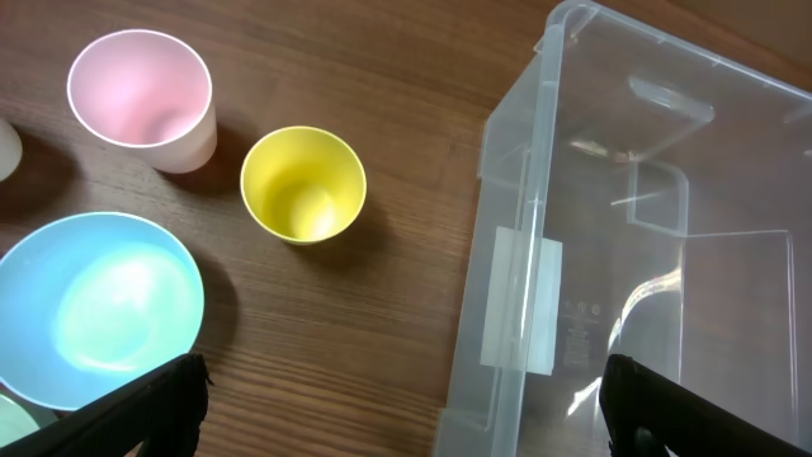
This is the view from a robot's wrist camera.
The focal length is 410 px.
- After rotating the image 180 degrees, does the pink cup at column 140, row 80 appear to the left of the yellow cup at column 302, row 178?
= no
- In a 180-degree rotated copy of this photo, is the gripper to the right of the yellow cup at column 302, row 178?
= no
- Which direction, left or right, do you sweep the pink cup at column 140, row 80 to get it farther from the gripper, as the camera sees it?
= left
- If a marble started at the light blue bowl at column 103, row 284 and rolled straight toward the left edge of the photo, would it cross the photo's centre line?
= no
